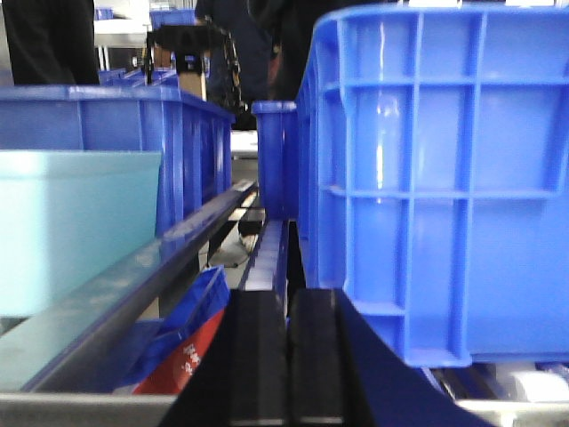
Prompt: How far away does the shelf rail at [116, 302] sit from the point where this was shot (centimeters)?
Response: 28.6 centimeters.

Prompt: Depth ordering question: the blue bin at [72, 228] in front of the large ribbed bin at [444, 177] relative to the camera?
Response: No.

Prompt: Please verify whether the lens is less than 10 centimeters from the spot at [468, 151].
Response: No.

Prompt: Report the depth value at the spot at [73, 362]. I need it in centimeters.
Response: 22.6 centimeters.

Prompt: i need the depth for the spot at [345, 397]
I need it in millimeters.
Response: 77 millimeters.

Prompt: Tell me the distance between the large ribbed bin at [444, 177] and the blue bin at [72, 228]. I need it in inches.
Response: 9.7 inches.

